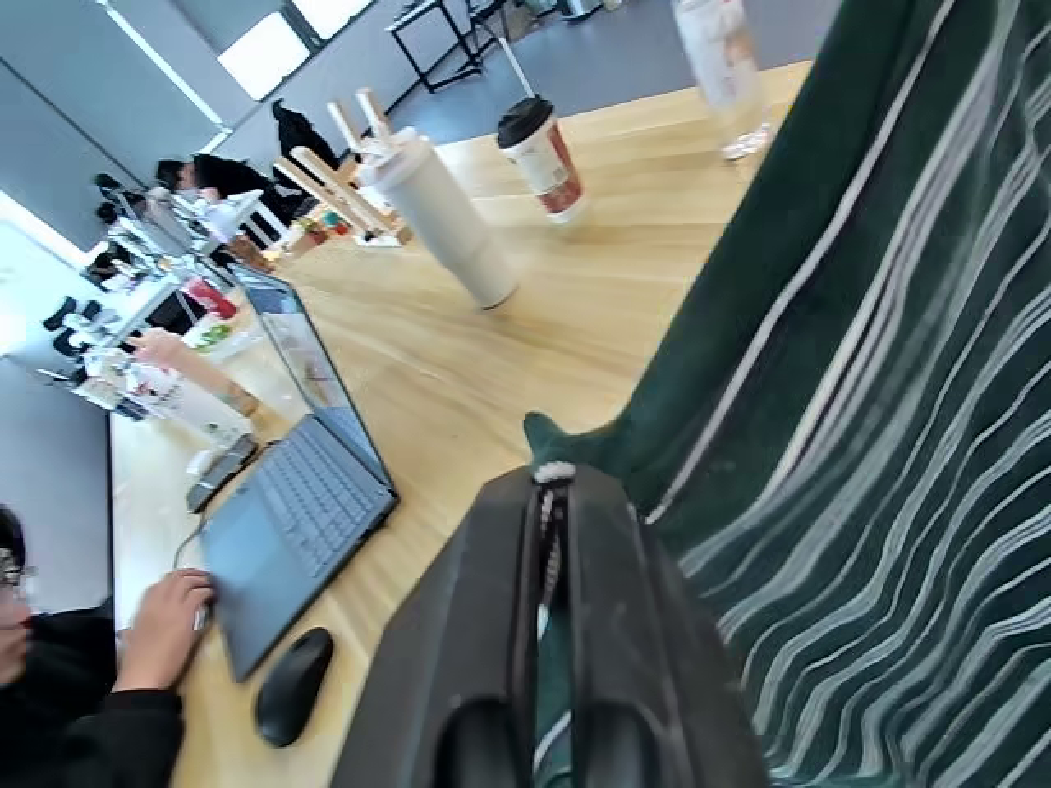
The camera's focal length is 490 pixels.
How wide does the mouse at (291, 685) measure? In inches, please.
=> about 2 in
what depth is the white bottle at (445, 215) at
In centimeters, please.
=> about 57 cm
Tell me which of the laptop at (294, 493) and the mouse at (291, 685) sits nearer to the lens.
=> the mouse
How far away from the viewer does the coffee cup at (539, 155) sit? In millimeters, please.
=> about 609 mm
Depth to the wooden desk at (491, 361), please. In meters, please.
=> about 0.59 m
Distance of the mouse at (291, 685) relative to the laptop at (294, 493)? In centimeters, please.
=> about 27 cm
